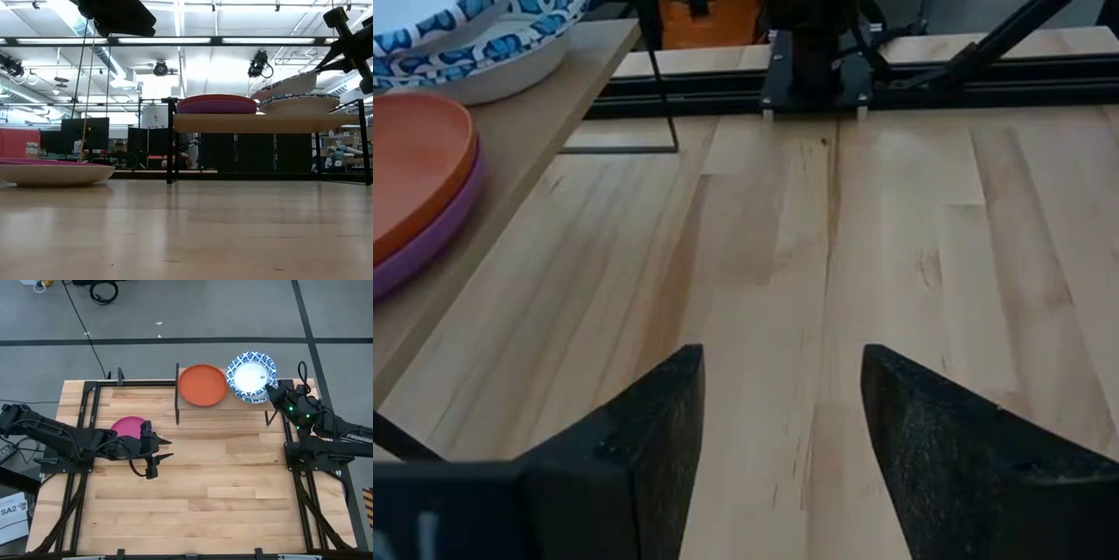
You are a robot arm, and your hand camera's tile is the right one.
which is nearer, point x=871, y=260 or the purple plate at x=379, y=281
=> purple plate at x=379, y=281
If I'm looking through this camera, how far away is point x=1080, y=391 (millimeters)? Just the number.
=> 334
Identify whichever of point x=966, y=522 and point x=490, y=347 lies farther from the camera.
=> point x=490, y=347
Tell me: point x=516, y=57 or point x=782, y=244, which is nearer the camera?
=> point x=516, y=57
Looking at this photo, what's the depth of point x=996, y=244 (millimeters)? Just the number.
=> 433
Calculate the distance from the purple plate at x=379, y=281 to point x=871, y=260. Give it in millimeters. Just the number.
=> 346
